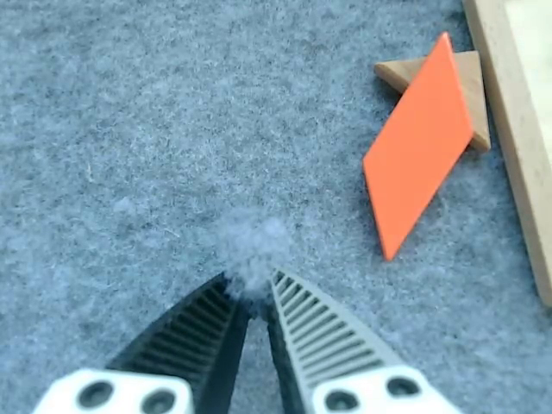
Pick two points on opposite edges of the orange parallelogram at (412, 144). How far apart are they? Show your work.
Physical span: about 2.3 cm
Edges: (384, 126), (451, 169)
Apparent span = sqrt((451 - 384)^2 + (169 - 126)^2) = 80 px
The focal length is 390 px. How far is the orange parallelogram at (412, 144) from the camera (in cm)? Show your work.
Distance from the camera = focal length * physical span / apparent span = 390 * 2.3 / 80 = 11.2 cm
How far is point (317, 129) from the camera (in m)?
0.134
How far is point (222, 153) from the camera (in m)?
0.135
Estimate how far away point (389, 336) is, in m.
0.123
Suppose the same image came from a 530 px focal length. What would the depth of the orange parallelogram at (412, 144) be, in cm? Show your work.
Distance from the camera = focal length * physical span / apparent span = 530 * 2.3 / 80 = 15.2 cm
